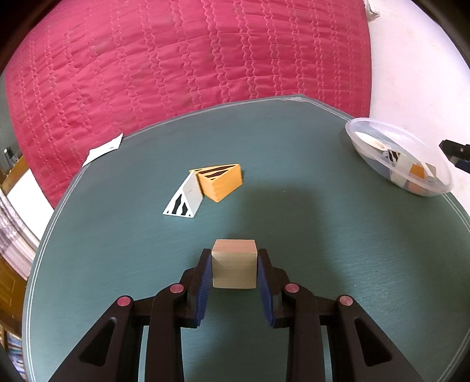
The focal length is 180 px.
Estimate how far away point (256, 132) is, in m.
0.32
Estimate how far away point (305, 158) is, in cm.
24.1
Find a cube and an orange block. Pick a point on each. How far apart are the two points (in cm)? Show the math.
Cube: at (234, 257), depth ≈ 11.1 cm
Orange block: at (217, 181), depth ≈ 18.5 cm
Difference across the image ≈ 6.1 cm
Depth difference = 18.5 − 11.1 = 7.4 cm
Total distance = √(difference across the image² + depth difference²) = √(6.1² + 7.4²) = 9.6 cm
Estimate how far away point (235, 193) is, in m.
0.21
